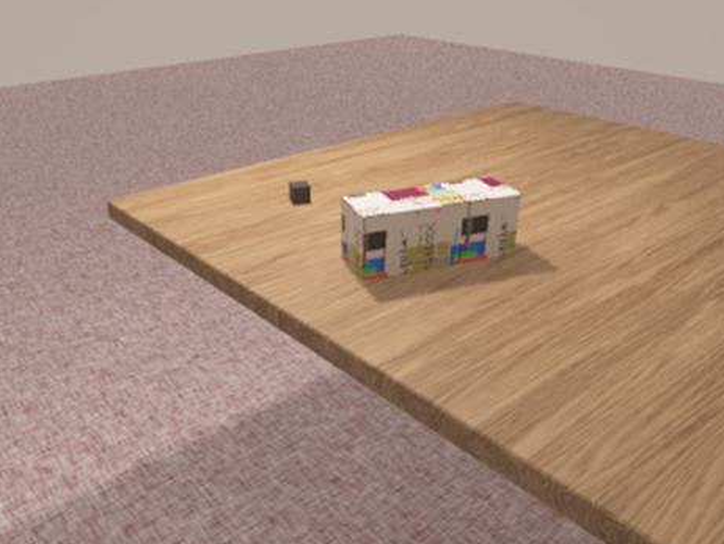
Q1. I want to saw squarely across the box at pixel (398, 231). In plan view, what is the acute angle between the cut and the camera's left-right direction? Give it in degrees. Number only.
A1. 67

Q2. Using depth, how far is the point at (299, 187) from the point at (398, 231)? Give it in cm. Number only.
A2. 26.2

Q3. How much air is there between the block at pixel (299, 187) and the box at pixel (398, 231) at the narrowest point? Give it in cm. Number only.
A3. 19.1

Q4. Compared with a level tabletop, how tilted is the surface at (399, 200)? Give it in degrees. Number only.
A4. 0

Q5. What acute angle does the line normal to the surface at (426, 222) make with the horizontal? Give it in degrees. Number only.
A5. 0

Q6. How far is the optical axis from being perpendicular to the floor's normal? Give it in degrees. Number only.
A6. 26

